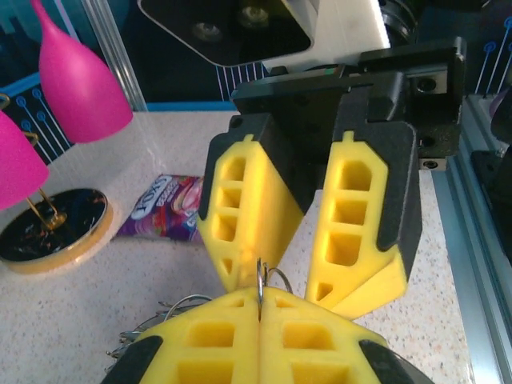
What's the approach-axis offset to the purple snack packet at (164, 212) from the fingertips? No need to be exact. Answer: The purple snack packet at (164, 212): 29 centimeters.
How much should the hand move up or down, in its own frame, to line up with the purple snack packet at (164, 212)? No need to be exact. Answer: It's 14 centimeters down.
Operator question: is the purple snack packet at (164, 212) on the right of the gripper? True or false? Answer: false
